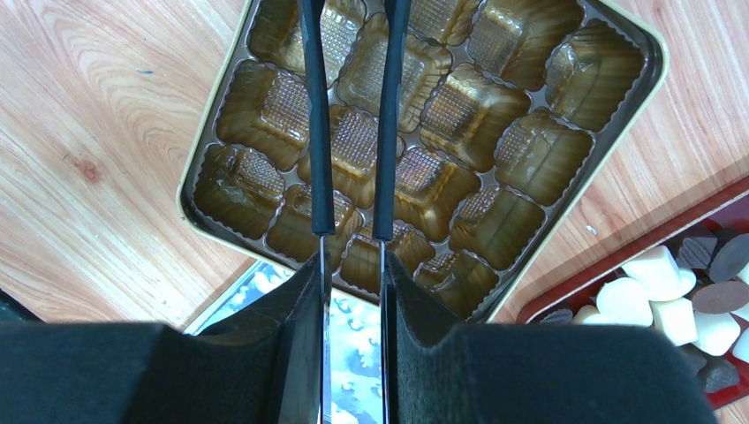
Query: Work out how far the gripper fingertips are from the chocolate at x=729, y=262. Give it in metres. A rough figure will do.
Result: 0.26 metres, roughly.
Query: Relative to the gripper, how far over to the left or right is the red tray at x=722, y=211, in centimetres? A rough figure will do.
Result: It comes to 24 centimetres to the right.
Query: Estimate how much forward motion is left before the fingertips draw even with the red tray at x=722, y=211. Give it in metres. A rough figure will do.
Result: 0.08 metres along the approach axis.
